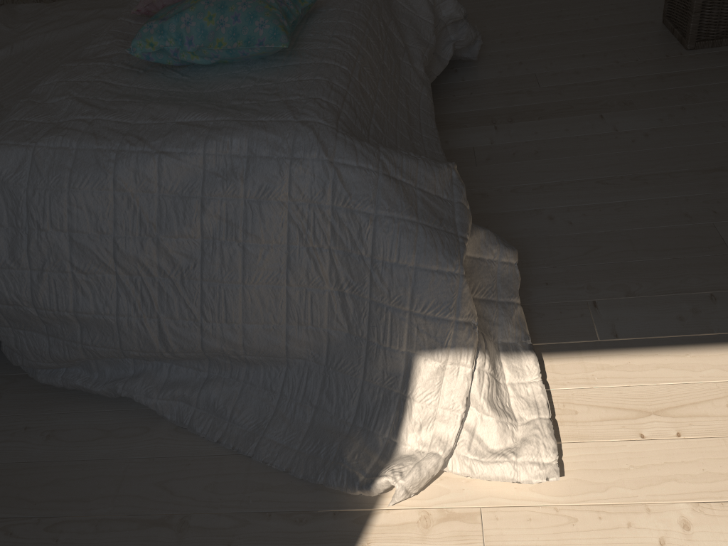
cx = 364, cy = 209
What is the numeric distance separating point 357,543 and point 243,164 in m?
0.67

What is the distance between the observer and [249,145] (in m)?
1.13

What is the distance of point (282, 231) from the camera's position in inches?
44.8

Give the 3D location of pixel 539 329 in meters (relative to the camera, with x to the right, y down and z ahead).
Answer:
(0.37, 0.25, 1.31)

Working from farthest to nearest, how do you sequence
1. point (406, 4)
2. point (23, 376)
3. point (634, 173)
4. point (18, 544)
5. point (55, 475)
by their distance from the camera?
point (406, 4) → point (634, 173) → point (23, 376) → point (55, 475) → point (18, 544)

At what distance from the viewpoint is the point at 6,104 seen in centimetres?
149

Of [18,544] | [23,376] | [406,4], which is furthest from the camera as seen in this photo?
[406,4]

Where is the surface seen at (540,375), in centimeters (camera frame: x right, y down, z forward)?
(33, 31, 115)

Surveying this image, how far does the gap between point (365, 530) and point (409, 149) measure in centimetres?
75

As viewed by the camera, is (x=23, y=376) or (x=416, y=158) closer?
(x=416, y=158)

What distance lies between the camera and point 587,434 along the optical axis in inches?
43.7

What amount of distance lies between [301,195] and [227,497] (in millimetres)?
557

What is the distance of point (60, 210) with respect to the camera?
3.76ft

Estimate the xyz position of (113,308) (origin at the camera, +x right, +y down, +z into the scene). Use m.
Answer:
(-0.48, 0.19, 1.19)

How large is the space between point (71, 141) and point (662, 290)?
4.04ft

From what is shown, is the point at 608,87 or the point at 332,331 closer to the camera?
the point at 332,331

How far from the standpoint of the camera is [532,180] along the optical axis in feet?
5.68

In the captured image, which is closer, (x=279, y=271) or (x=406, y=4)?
(x=279, y=271)

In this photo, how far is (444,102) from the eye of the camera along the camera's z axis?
217 cm

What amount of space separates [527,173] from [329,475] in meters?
1.01

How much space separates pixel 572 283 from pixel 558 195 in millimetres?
333

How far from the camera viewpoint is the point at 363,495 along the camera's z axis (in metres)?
1.08

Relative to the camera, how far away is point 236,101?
49.1 inches
